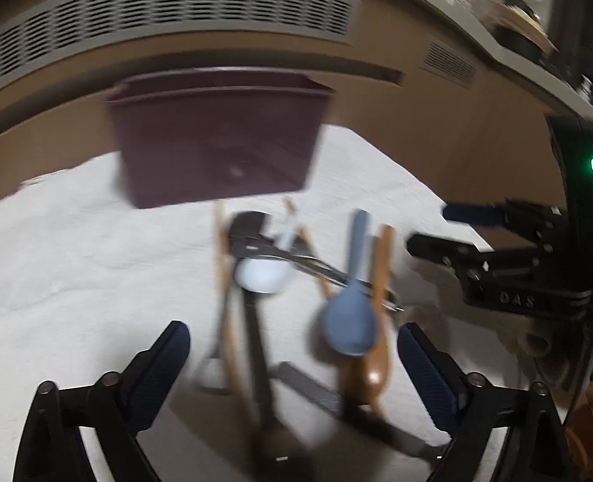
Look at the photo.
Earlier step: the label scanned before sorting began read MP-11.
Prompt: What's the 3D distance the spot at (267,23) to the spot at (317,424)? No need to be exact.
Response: ~38 cm.

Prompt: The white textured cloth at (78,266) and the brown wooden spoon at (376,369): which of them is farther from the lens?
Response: The white textured cloth.

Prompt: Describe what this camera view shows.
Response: A loose pile of spoons and other utensils in wood, metal and coloured materials lies on a white surface, with a dark purple container behind it. Dark gripper fingers reach in from the bottom corners, and another black device marked DAS is at the right. The picture is somewhat blurry, with a brown panel and vents in the background.

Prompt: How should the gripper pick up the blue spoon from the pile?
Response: Grip it by the handle and lift it slowly so the utensils touching it don't get dragged along.

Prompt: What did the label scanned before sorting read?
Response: It read MP-11.

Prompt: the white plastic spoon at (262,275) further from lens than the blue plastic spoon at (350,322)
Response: Yes.

